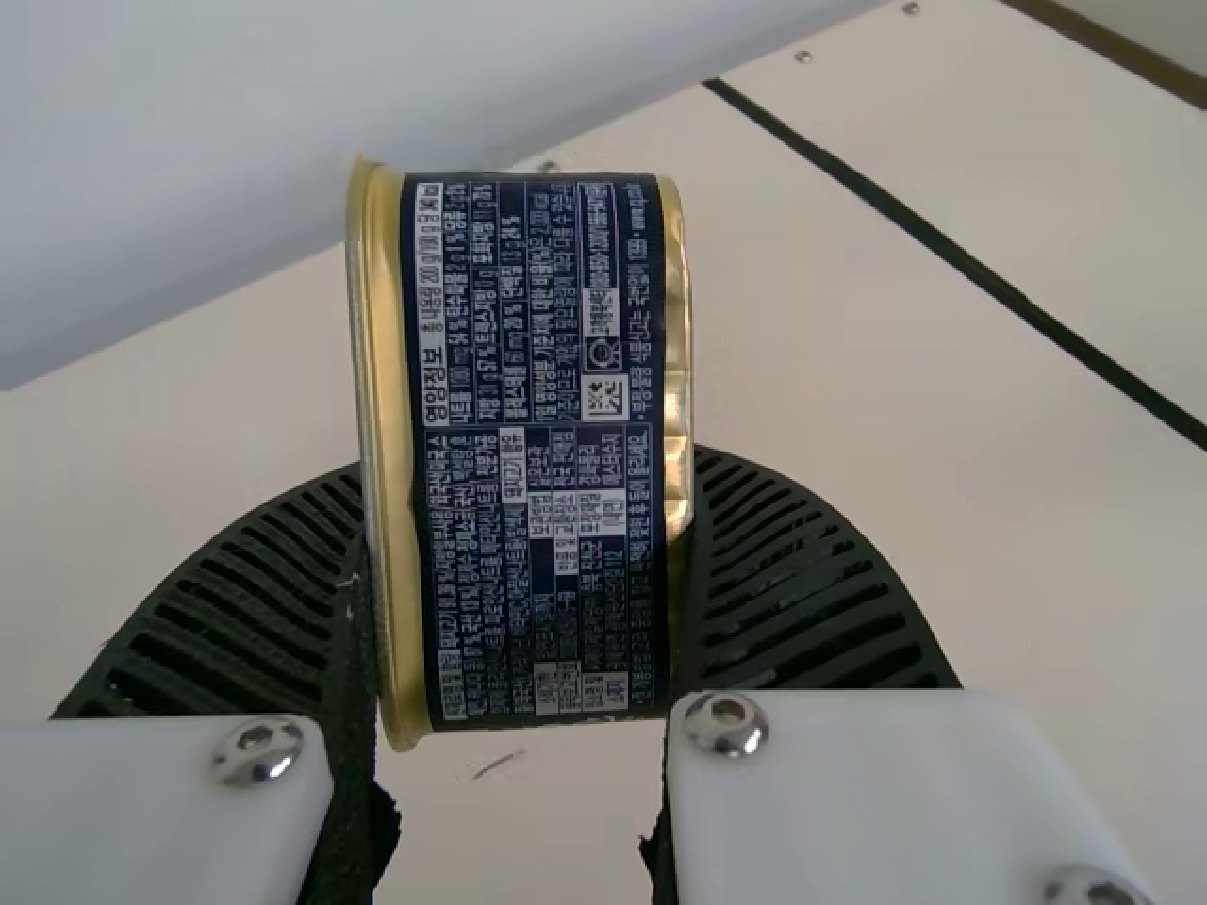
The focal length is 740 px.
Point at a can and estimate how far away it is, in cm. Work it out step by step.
Location: (521, 302)
Edges: (511, 175), (549, 722)
Size in the image = sqrt((549 - 511)^2 + (722 - 175)^2) = 548 px
Real size: about 7.9 cm
Depth = focal length * real size / size in the image = 740 * 7.9 / 548 = 10.7 cm
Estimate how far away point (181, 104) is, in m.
0.392
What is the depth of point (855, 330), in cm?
43.3
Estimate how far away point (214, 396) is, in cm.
39.3
